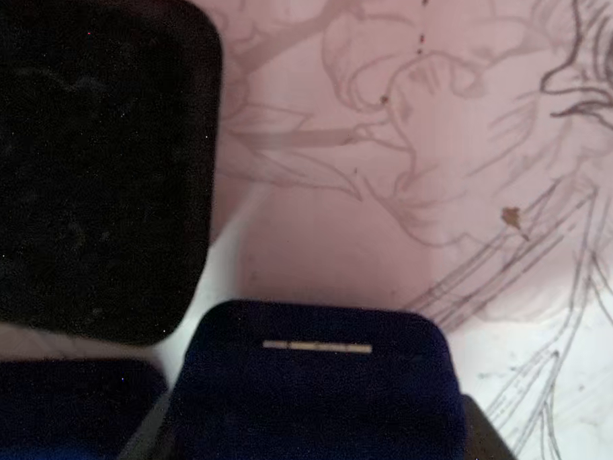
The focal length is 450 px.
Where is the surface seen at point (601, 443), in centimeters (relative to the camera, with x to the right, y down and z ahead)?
(7.8, 5.2, 12.5)

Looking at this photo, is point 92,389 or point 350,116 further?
point 92,389

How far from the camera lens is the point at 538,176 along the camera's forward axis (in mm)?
89

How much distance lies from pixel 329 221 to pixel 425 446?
0.04 m

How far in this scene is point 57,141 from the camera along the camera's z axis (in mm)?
67

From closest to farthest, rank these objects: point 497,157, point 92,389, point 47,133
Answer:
point 47,133
point 497,157
point 92,389

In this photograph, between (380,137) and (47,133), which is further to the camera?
(380,137)

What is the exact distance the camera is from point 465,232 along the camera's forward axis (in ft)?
0.32

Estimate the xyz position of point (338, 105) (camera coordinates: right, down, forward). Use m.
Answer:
(0.006, -0.023, 0.085)

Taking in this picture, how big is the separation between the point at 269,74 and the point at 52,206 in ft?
0.14

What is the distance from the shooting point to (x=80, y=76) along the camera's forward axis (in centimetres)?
6.2

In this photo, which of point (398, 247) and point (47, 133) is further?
point (398, 247)

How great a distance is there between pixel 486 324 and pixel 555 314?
0.02m

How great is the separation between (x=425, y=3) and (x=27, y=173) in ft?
0.23

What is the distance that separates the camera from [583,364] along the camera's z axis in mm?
112

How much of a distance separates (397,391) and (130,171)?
0.182 feet

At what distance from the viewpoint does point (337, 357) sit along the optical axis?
0.09 m

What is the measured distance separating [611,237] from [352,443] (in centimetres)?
6.6

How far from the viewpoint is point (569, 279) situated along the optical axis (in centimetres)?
10.0

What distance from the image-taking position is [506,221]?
95 millimetres

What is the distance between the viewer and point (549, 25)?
74 mm

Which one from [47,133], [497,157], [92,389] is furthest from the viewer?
[92,389]

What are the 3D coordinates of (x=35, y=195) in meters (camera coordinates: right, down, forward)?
(-0.042, -0.005, 0.072)
